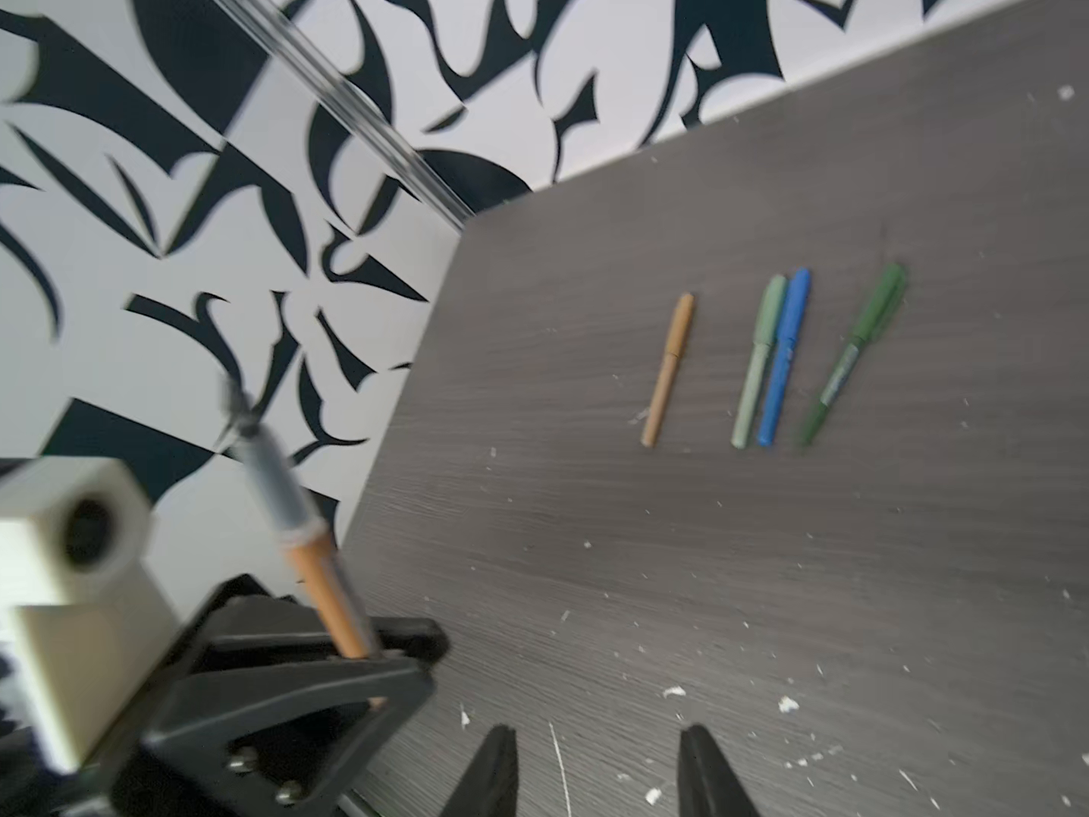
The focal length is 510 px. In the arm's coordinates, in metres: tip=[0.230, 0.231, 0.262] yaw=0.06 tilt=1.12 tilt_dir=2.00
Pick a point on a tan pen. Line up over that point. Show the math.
Tan pen: at (685, 303)
Spot straight below the gripper: (878, 761)
Gap right in the picture ≈ -0.069 m
Gap up in the picture ≈ 0.340 m
Picture right, in the arm's axes = (cos(yaw), sin(yaw)) = (cos(0.06), sin(0.06)) = (0.998, 0.060)
Picture up, in the arm's axes = (-sin(yaw), cos(yaw)) = (-0.060, 0.998)
Move = gap right × picture right + gap up × picture up = -0.069 × (0.998, 0.060) + 0.340 × (-0.060, 0.998) = (-0.089, 0.335) m
New position = tip + move = (0.230, 0.231) + (-0.089, 0.335) = (0.141, 0.566) m
Length of the move = √((-0.089)² + 0.335²) = 0.347 m
Lined up to begin with (within 0.02 m)? 0.347 ≥ 0.02, so no
